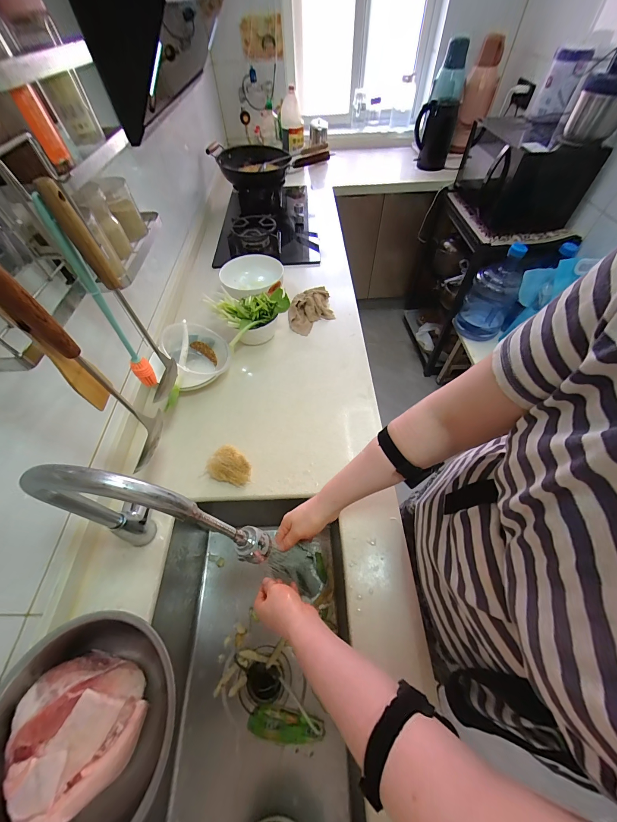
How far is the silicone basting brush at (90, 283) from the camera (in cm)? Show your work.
Opposite edges: (31, 195), (153, 387)
Real span parallel to the image plane ≈ 33.6 cm
Span in the image = √((153 - 31)² + (387 - 195)²) = 227 px
Focal length ≈ 290 px
Distance from the camera = focal length × real span / span in the image = 290 × 33.6 / 227 = 42.9 cm
